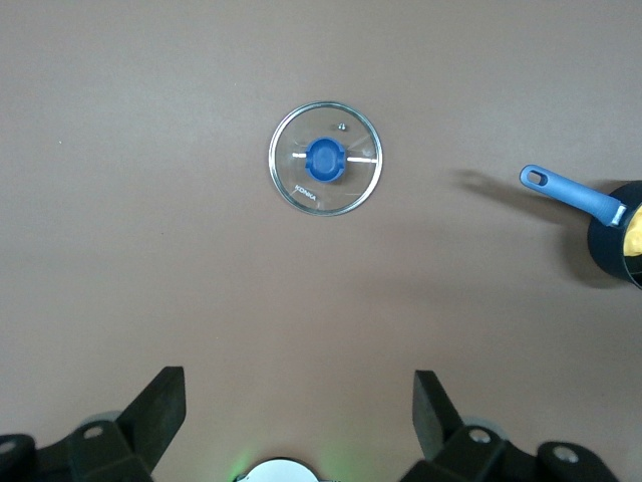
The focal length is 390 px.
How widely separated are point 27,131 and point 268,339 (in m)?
0.50

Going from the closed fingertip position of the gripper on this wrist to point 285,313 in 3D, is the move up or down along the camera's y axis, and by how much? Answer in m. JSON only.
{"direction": "down", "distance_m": 0.052}

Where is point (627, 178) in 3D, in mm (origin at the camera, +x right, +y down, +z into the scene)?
(472, -104, 599)

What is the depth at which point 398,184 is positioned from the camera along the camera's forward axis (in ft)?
1.99

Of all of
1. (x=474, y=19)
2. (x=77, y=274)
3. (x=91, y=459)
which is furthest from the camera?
(x=77, y=274)

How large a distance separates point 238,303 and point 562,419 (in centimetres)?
60.1

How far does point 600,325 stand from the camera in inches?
25.42

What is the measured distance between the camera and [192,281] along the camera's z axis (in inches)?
25.20

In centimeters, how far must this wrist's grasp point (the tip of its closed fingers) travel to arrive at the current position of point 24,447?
9.4

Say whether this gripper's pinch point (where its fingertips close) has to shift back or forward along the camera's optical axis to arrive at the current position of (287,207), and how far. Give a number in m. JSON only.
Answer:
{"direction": "forward", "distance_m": 0.450}

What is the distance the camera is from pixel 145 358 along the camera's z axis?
0.67 meters

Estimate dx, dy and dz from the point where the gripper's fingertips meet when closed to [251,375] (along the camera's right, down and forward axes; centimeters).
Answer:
(-11.6, 16.2, 50.7)

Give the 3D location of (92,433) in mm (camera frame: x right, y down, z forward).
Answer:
(-62, 50, 103)

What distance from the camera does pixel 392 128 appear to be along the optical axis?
59.0 cm

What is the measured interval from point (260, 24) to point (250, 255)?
34.6 centimetres

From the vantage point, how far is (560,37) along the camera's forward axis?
56.3 cm

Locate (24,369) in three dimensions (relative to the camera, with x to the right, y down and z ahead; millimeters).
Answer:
(-522, 216, 672)

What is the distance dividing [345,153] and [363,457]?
538 mm

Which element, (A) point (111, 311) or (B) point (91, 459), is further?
(A) point (111, 311)

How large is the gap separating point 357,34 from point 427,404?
1.856ft

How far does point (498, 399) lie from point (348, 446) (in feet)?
0.91

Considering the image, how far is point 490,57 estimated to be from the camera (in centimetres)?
56.9

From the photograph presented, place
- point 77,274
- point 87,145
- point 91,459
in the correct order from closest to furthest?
point 91,459 < point 87,145 < point 77,274

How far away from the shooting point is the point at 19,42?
1.873 feet

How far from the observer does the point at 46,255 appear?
63.3 cm

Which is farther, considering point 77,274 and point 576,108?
point 77,274
